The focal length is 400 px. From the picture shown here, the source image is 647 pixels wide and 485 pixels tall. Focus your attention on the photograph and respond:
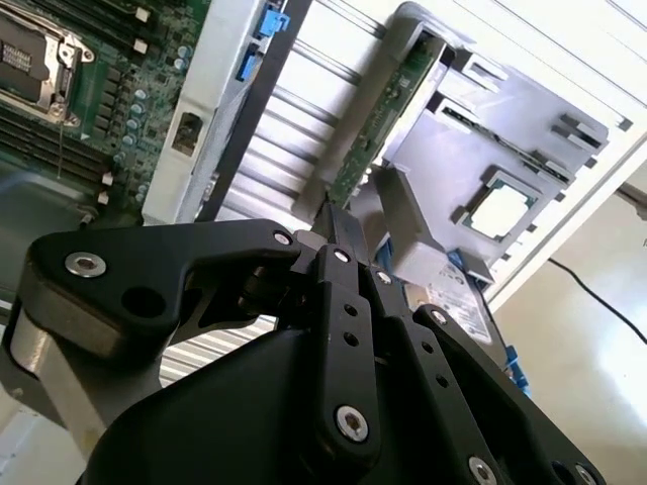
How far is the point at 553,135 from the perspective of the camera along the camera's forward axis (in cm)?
34.8

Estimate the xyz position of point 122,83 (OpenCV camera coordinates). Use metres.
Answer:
(-0.155, -0.123, 0.309)

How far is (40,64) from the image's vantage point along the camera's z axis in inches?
11.79

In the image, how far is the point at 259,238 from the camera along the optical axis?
4.17 inches

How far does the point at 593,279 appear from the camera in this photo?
59.35 inches

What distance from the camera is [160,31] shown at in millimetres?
289

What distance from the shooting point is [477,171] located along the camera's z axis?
0.366 meters

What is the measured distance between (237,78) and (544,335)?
5.981ft

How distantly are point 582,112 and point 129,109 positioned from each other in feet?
1.238

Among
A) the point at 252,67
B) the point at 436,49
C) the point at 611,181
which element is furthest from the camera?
the point at 611,181

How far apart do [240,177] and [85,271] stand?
31.5cm

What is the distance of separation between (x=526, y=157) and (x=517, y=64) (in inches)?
3.06

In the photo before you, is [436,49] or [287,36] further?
[287,36]

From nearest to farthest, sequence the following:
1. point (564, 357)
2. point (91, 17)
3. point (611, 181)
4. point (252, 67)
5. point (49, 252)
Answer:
point (49, 252), point (252, 67), point (91, 17), point (611, 181), point (564, 357)

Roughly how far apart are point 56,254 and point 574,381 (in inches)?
86.97

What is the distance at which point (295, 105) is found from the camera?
0.341 m

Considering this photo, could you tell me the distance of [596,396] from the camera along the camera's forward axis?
187.1 cm

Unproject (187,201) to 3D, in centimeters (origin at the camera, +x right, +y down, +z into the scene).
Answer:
(-7.4, -2.2, 21.9)

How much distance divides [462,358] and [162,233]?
81 millimetres

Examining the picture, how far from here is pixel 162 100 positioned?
12.44 inches

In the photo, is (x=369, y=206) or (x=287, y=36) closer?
(x=287, y=36)

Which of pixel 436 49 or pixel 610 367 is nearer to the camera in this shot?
pixel 436 49

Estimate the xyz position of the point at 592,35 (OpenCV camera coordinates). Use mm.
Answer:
(215, -164, 315)
